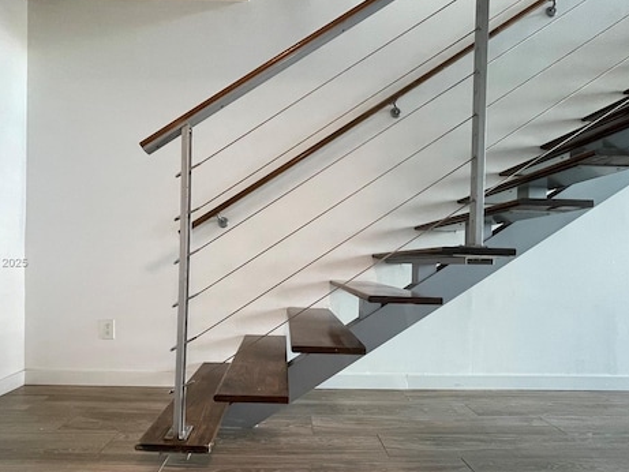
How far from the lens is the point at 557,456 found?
1.72m

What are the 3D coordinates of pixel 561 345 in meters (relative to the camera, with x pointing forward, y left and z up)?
(2.65, -1.26, -0.56)

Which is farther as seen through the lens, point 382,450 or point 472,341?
point 472,341

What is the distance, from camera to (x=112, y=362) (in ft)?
8.32

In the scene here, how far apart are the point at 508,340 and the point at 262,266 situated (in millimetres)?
1312

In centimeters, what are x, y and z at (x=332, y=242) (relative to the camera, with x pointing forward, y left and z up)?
(260, -9, -3)

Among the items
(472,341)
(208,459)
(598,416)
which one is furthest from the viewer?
(472,341)

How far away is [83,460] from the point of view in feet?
5.12

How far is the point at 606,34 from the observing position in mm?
2762

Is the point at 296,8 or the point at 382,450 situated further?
the point at 296,8

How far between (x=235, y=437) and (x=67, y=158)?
169cm

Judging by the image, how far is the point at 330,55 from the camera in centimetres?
266

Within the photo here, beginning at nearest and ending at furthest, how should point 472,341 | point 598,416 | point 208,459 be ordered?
point 208,459 < point 598,416 < point 472,341

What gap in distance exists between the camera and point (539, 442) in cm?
184

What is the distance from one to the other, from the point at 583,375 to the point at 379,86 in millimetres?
1806

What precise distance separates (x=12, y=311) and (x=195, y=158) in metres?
1.19

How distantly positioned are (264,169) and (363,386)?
121 centimetres

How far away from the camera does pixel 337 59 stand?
8.73ft

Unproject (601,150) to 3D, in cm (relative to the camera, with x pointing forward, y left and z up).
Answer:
(176, -95, 28)

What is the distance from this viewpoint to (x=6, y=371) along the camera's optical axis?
237 centimetres

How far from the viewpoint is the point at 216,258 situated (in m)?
2.57

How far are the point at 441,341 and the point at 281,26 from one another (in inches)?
71.3

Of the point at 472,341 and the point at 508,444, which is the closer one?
the point at 508,444
